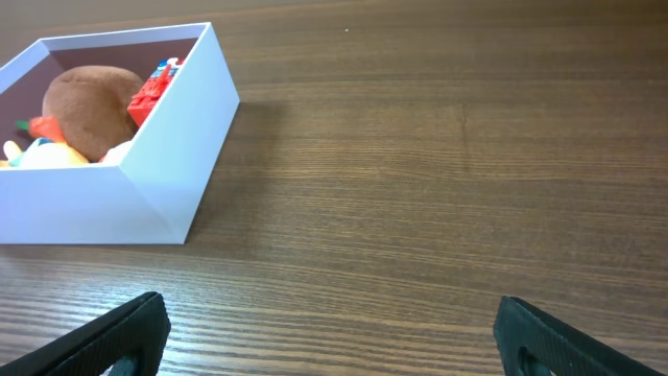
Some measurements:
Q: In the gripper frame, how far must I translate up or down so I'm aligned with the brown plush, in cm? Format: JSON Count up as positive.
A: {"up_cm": 2.5}
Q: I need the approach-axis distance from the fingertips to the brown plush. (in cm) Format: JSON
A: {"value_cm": 21.5}
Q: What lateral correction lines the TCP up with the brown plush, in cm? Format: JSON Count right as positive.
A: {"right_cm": -20.5}
